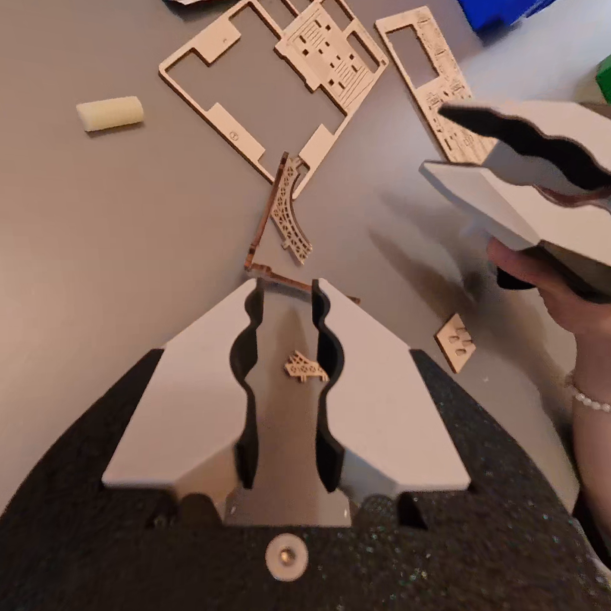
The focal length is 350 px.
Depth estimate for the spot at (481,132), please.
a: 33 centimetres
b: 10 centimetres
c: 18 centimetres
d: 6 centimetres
c
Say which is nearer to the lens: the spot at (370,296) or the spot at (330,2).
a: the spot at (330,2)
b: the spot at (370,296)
b
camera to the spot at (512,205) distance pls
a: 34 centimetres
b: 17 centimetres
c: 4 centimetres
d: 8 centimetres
b
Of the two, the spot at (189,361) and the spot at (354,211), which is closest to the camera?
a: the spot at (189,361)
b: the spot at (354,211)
a
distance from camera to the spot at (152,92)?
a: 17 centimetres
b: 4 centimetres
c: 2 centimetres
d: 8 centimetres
a
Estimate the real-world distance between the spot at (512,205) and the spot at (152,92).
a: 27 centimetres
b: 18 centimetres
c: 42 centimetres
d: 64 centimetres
b
